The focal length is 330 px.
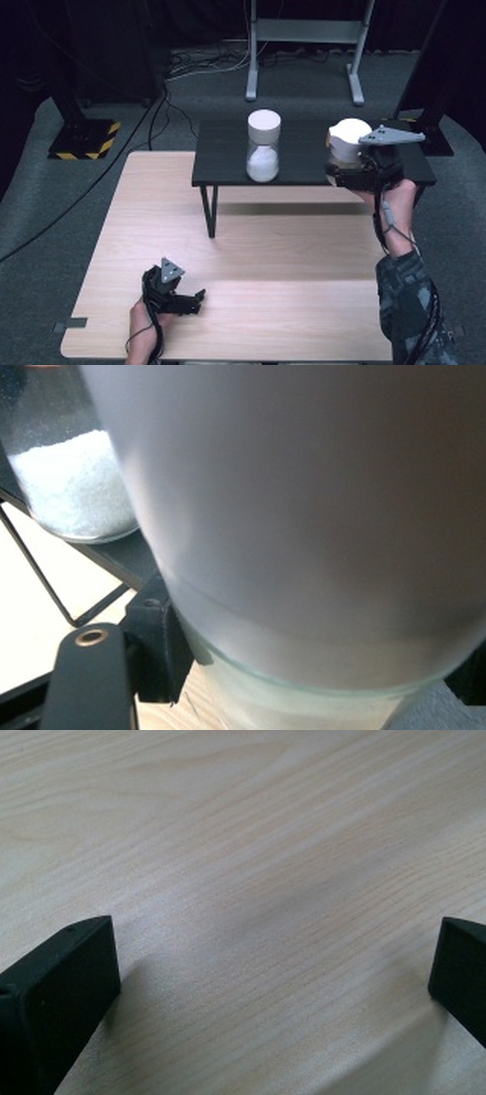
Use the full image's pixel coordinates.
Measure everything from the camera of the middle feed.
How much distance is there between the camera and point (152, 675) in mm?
75

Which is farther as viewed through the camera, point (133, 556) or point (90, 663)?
point (133, 556)

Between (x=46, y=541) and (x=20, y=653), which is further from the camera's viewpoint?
(x=46, y=541)

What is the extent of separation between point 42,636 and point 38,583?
0.081 meters

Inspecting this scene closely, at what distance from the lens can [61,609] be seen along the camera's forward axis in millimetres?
401

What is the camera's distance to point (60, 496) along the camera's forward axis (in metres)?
0.185

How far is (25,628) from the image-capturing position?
15.57 inches

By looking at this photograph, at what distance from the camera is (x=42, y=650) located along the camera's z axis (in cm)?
37.8

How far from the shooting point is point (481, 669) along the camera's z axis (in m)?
0.067

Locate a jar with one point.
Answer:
[333, 517]

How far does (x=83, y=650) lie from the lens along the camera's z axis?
6.5 centimetres

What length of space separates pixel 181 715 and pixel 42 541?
0.323 metres

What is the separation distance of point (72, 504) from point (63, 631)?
0.263 m

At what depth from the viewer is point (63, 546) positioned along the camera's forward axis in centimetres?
49.2

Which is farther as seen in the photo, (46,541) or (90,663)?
(46,541)

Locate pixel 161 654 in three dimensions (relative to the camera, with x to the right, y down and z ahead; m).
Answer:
(-0.017, 0.023, 0.073)

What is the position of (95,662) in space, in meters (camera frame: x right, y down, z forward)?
(-0.026, 0.020, 0.061)
